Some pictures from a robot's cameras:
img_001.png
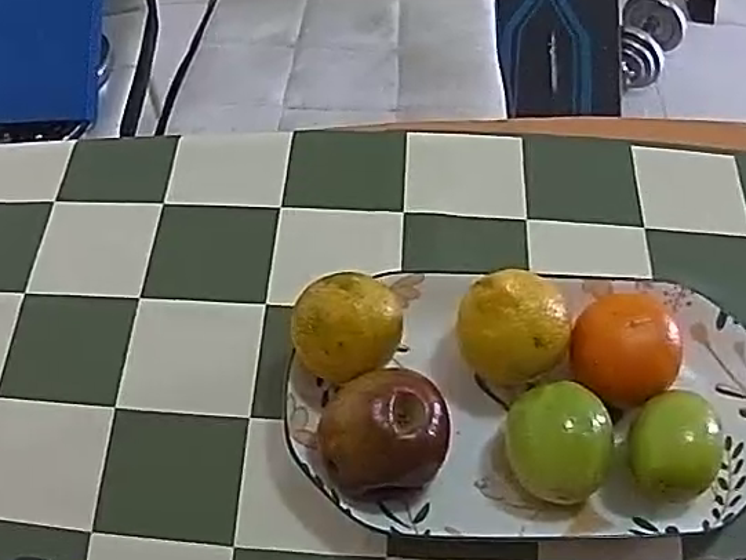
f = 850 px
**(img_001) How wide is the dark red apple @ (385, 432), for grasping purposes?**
About 6.8 centimeters

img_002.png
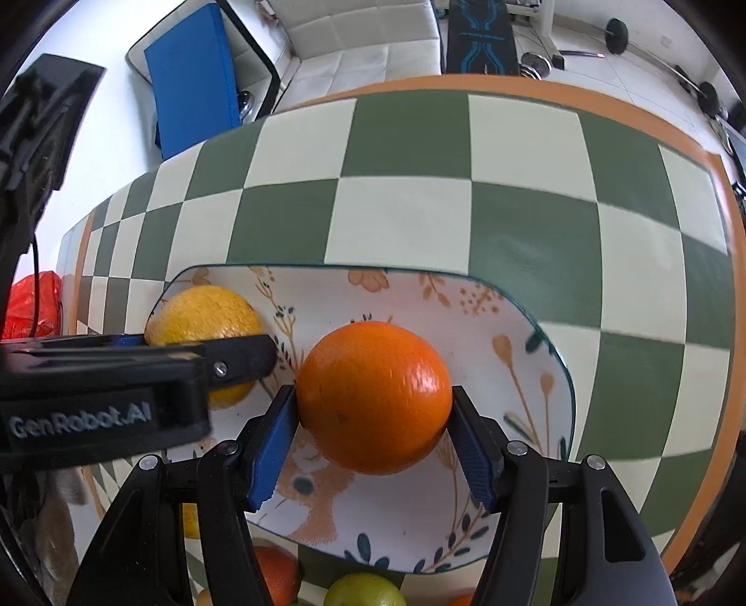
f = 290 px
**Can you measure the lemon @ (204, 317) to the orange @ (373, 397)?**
About 7.8 centimeters

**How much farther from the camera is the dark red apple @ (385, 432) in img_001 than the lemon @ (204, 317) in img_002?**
29.0 centimeters

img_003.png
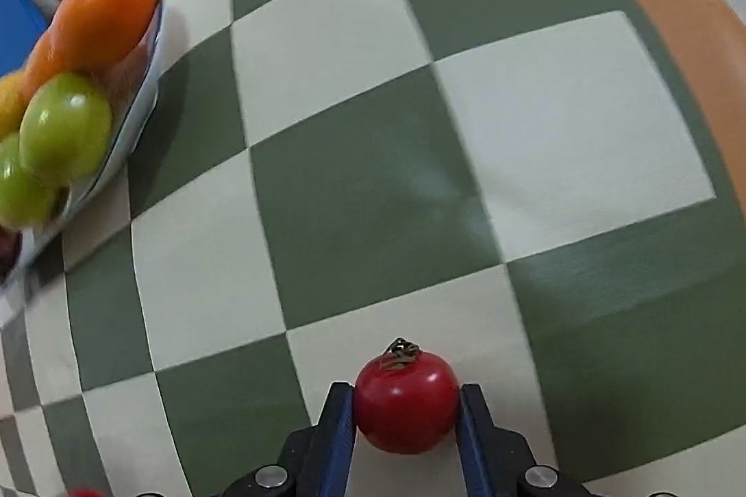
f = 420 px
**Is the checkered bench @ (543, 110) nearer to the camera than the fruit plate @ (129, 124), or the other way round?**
The checkered bench

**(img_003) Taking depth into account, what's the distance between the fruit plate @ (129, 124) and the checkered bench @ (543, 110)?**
About 17.3 centimeters

